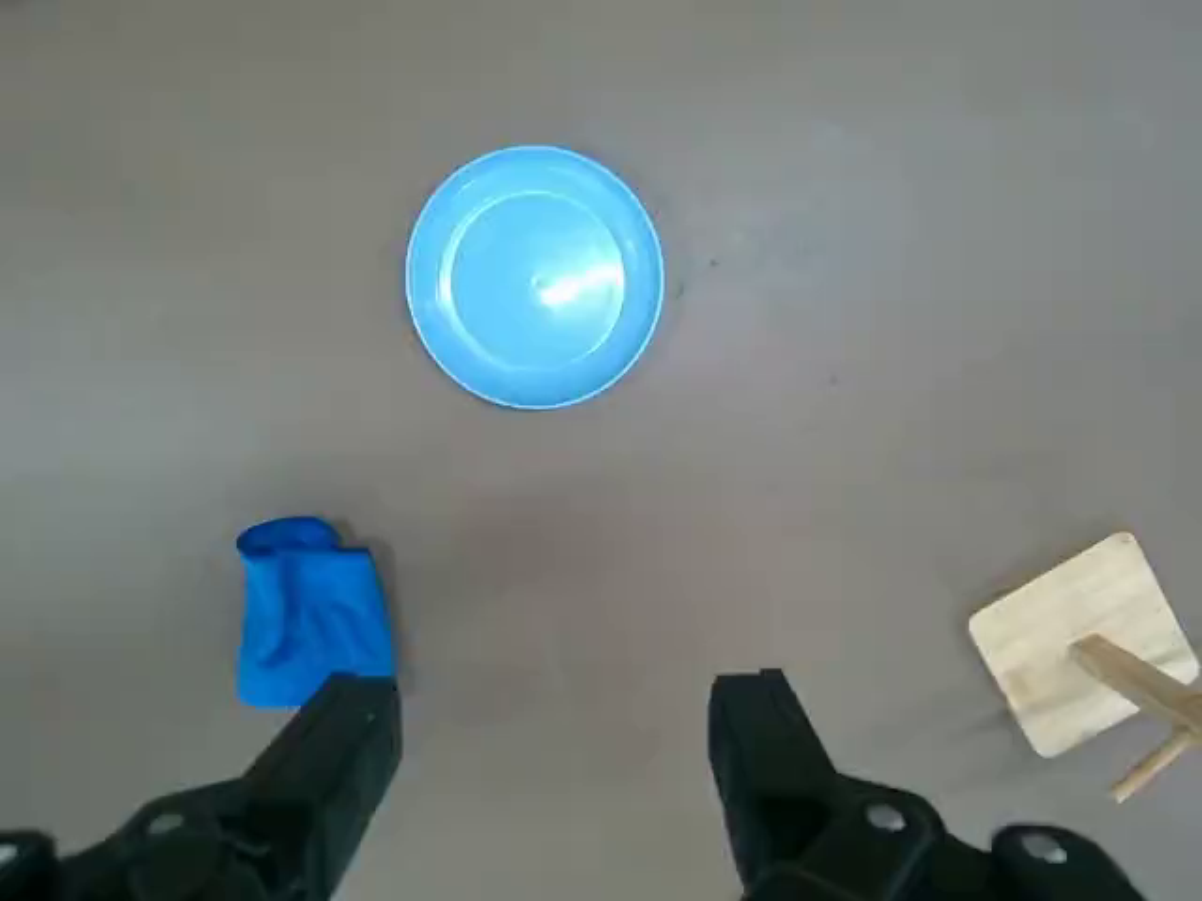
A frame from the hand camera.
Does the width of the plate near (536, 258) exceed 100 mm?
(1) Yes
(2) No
1
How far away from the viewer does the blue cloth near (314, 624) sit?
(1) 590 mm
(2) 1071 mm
1
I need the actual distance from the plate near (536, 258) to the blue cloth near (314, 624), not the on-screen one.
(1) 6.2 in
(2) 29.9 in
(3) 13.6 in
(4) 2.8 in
3
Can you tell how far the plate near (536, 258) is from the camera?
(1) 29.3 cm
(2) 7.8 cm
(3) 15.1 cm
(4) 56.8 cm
4
